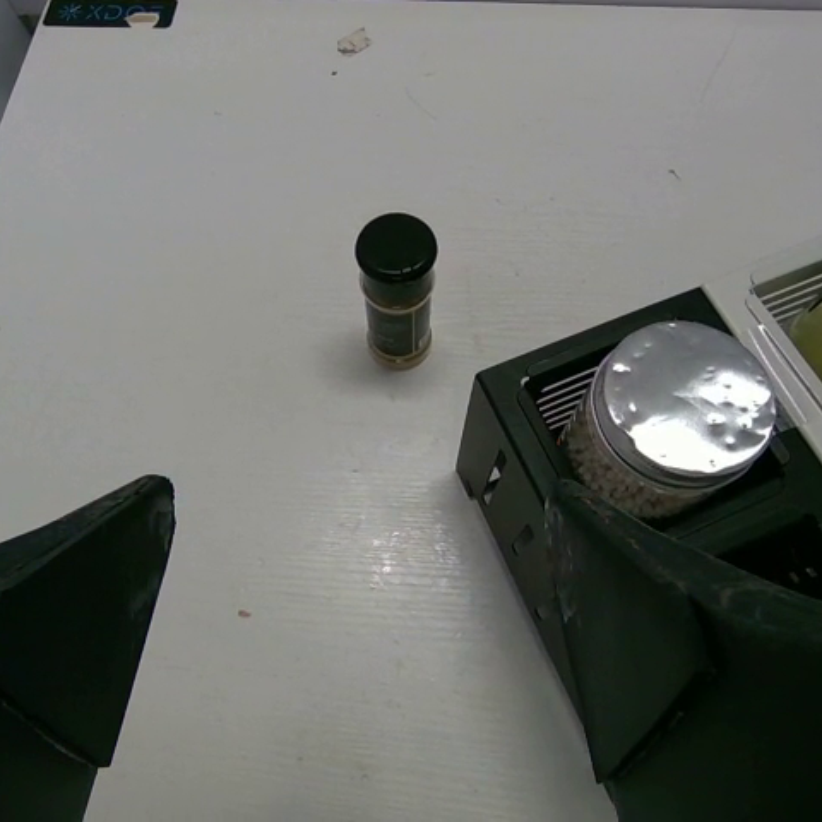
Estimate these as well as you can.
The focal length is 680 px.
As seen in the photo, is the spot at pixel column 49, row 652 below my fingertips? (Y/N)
Y.
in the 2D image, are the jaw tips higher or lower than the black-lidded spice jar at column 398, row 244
The jaw tips are lower in the 2D image.
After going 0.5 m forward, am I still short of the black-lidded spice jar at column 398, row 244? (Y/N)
N
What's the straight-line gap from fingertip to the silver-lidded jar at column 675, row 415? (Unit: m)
The gap between the jaw tips and the silver-lidded jar at column 675, row 415 is about 0.125 m.
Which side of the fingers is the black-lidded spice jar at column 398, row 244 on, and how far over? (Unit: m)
For the fingers to line up with the black-lidded spice jar at column 398, row 244, the hand should shift 0.013 m right.
